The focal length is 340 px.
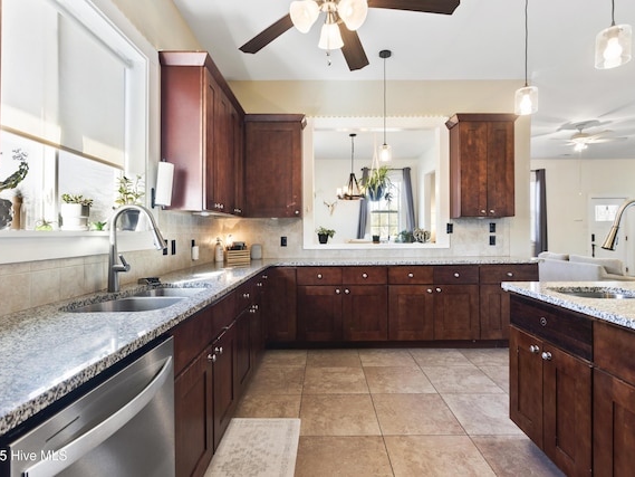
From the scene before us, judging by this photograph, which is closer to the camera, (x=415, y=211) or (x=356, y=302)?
(x=356, y=302)

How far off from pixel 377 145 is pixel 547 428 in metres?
5.93

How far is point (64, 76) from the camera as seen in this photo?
1.72 metres

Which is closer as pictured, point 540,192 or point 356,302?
point 356,302

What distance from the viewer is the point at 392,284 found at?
136 inches

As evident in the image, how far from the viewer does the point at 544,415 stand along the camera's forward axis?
5.42ft

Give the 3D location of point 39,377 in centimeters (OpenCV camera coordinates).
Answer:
(-59, 30, 73)

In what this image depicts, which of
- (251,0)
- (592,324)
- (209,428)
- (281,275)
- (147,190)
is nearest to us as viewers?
(592,324)

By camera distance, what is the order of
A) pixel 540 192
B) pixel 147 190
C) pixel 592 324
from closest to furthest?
pixel 592 324, pixel 147 190, pixel 540 192

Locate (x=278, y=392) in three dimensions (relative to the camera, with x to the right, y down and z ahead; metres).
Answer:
(-0.30, 1.18, 2.60)

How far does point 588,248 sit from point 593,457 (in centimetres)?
848

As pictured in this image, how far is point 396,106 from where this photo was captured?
4.03 metres

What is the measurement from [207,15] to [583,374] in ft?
11.7

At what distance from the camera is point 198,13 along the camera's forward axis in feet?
9.50

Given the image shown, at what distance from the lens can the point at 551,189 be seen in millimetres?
7980

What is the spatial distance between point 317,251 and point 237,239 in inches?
37.8

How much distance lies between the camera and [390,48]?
3381 mm

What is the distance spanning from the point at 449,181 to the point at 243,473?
11.4 feet

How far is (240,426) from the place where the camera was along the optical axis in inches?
84.7

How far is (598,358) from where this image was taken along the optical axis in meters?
1.31

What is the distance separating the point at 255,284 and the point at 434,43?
9.41 ft

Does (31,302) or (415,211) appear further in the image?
(415,211)

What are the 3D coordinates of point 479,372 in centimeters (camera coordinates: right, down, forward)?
(142, 118, 294)
